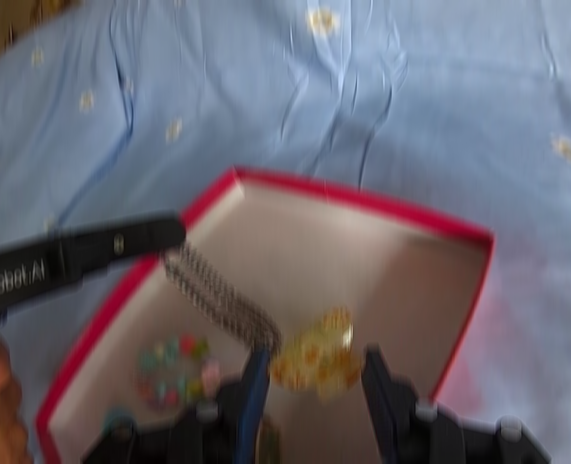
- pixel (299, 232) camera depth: 8.2 inches
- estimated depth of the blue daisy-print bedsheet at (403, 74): 11.7 inches
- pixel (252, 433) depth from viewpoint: 2.8 inches
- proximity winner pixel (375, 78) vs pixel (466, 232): pixel (466, 232)
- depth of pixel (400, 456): 2.1 inches
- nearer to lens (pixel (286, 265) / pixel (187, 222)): pixel (286, 265)
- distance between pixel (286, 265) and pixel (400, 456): 5.7 inches
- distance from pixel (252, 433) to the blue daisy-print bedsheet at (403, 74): 14.5 inches
